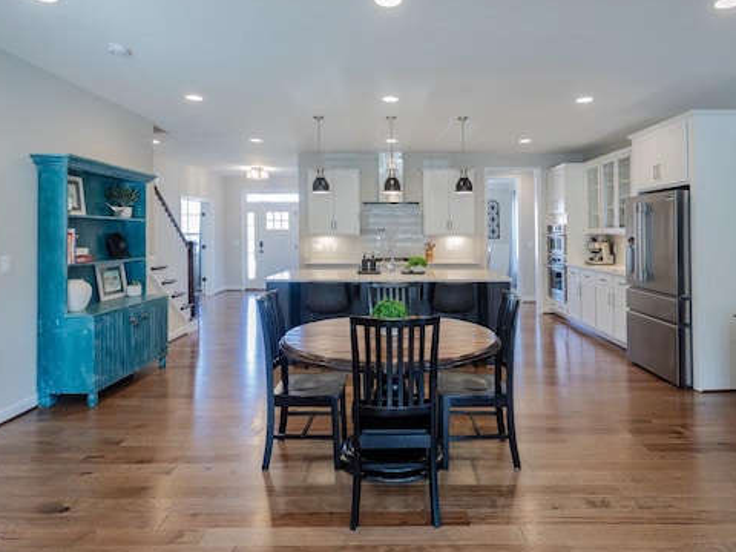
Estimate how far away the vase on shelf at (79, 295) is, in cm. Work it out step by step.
Edge pixels: (80, 278), (80, 312)
True span: about 27.8 cm
Apparent span = 312 - 278 = 34 px
Focal length: about 470 px
Distance = focal length * true span / apparent span = 470 * 27.8 / 34 = 384.3 cm
